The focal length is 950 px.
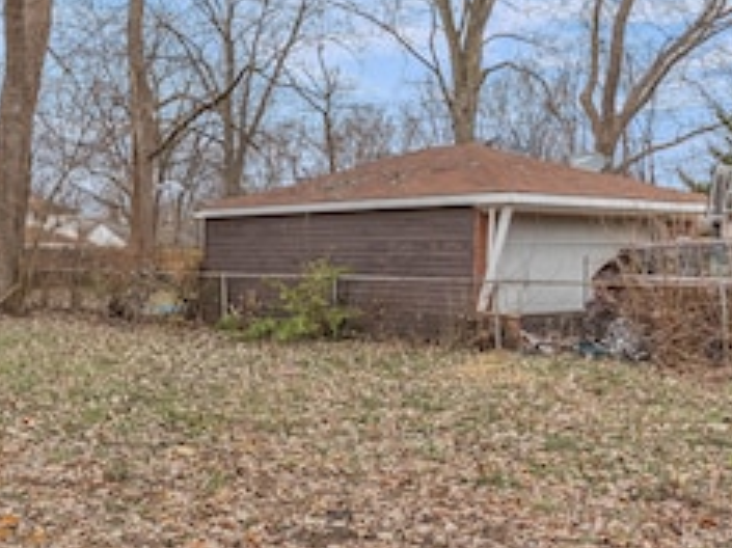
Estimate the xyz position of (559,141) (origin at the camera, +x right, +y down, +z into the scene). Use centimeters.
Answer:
(621, -454, 3478)

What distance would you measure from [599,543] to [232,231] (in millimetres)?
11591

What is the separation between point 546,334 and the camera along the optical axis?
13.0 m

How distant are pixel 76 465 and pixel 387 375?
458cm

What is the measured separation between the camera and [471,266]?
1290 centimetres

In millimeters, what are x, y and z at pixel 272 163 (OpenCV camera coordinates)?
(-3166, -3686, 31820)

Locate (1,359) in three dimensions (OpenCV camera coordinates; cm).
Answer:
(-394, 95, 983)

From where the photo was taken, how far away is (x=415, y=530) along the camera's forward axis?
4.88m

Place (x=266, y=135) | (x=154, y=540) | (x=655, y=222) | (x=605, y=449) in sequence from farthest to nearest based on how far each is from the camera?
(x=266, y=135) → (x=655, y=222) → (x=605, y=449) → (x=154, y=540)

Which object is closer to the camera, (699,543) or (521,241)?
(699,543)

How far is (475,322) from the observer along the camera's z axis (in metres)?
12.6

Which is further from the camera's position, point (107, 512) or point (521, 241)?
point (521, 241)

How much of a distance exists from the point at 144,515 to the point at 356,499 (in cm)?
118

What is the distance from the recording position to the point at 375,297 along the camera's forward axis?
13.6 metres

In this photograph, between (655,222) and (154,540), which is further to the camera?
(655,222)

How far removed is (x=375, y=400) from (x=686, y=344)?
12.0ft

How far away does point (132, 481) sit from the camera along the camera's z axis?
17.9 ft

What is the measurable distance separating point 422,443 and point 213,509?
2.06 metres

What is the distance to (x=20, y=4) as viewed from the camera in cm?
1465

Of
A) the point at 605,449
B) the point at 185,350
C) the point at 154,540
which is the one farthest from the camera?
the point at 185,350

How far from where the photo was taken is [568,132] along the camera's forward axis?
3443cm

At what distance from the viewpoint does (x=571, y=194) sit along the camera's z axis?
13405mm

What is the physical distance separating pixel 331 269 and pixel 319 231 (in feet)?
3.16
